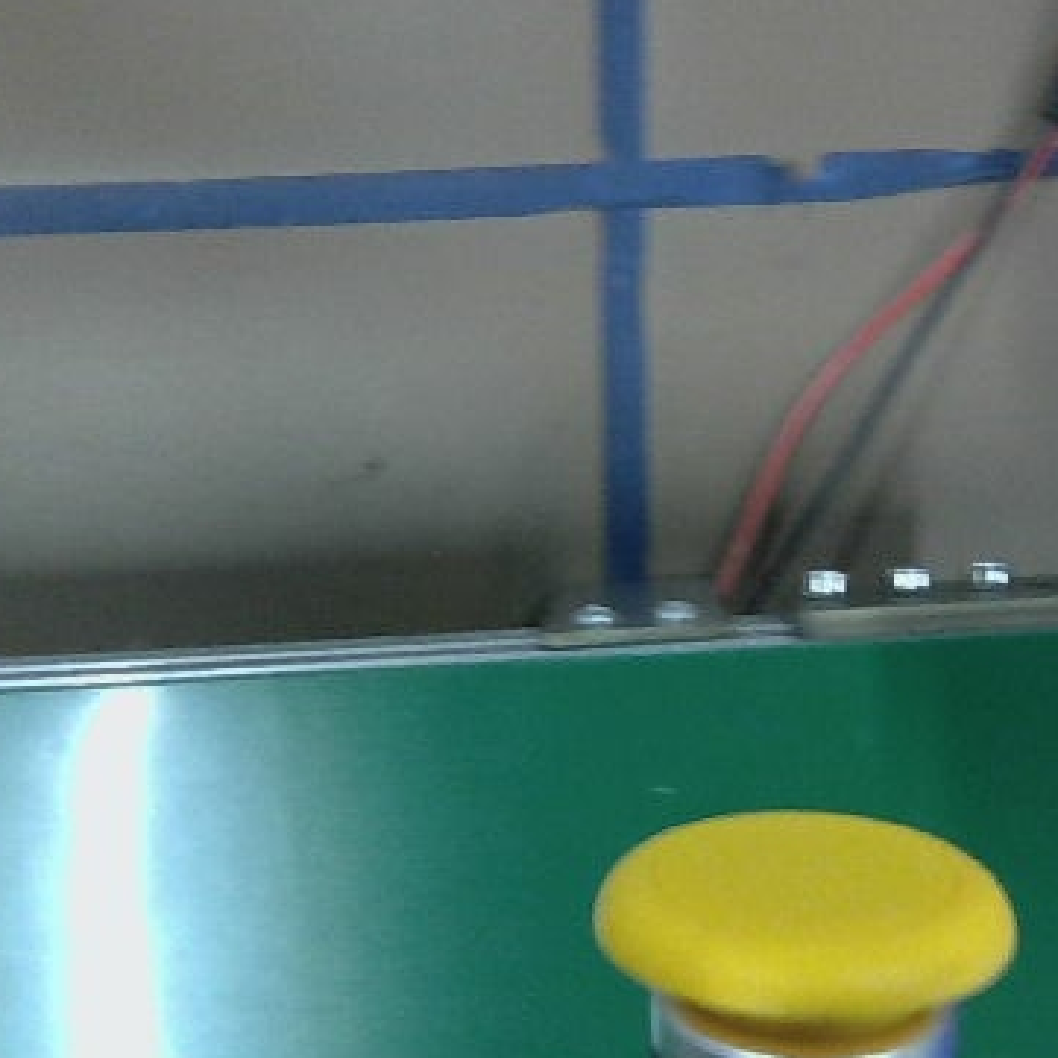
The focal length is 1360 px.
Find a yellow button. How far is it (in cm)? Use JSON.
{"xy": [816, 930], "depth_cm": 13.4}
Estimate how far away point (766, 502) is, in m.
0.304
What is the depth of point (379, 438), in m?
0.302
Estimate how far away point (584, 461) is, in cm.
30.3
